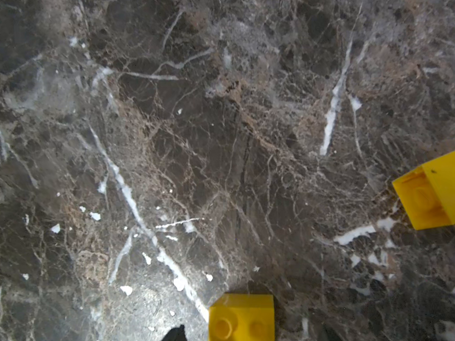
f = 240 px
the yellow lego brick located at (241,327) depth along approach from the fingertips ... 14 millimeters
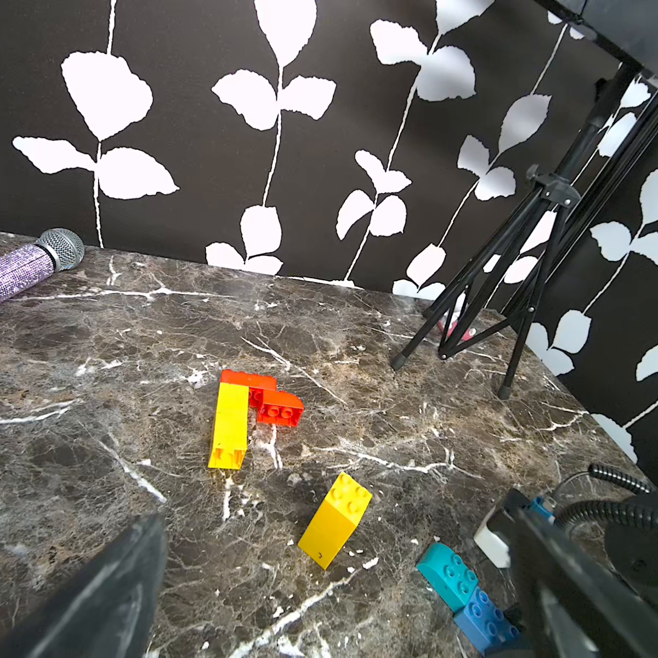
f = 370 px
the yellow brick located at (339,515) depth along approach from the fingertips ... 134 millimeters
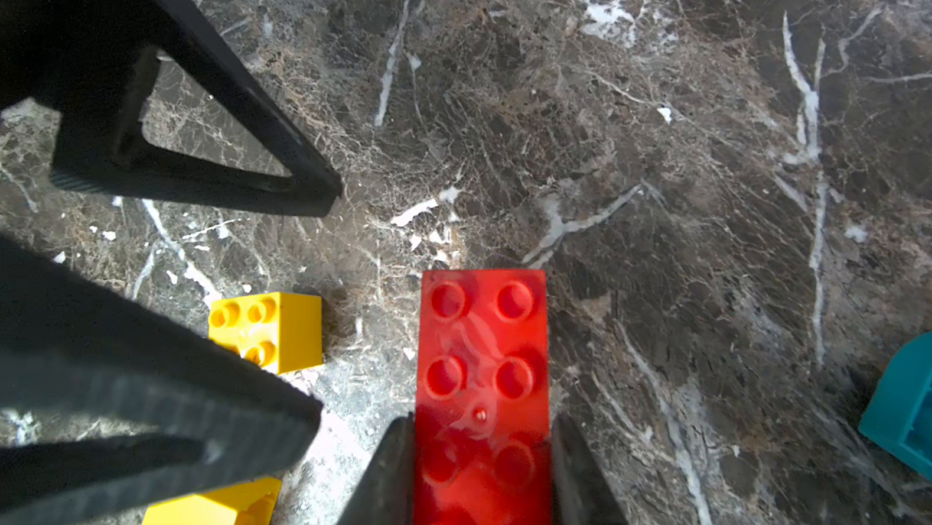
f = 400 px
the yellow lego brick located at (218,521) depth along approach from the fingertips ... 26 millimeters
